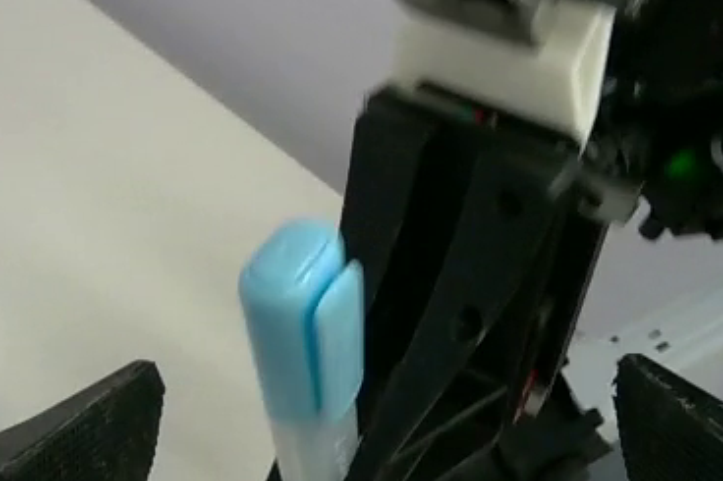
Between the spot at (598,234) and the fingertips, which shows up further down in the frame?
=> the fingertips
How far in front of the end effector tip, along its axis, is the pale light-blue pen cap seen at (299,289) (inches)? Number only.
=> 0.3
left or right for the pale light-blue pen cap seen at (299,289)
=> left
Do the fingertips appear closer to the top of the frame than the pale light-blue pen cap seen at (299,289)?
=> no
